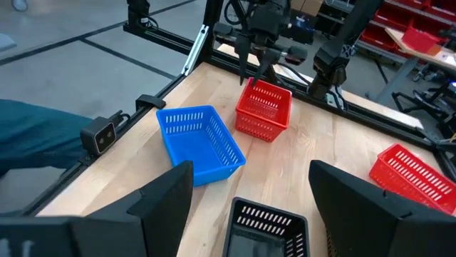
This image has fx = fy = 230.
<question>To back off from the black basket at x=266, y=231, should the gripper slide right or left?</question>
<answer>left</answer>
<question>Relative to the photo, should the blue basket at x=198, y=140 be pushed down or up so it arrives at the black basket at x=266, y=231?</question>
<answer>down</answer>
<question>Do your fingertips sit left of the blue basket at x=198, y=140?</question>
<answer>no</answer>
